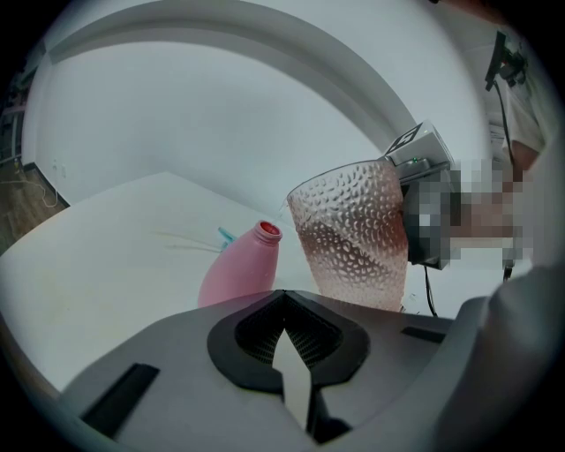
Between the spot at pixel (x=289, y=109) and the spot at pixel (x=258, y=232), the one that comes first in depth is the spot at pixel (x=258, y=232).
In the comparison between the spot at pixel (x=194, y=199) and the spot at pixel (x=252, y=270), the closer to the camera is the spot at pixel (x=252, y=270).
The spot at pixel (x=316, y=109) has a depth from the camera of 43.5 cm.
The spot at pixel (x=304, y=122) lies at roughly 45.6 cm from the camera.
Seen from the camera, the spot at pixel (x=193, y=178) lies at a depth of 49.2 cm.
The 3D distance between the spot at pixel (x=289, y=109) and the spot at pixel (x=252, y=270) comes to 59.2 cm.
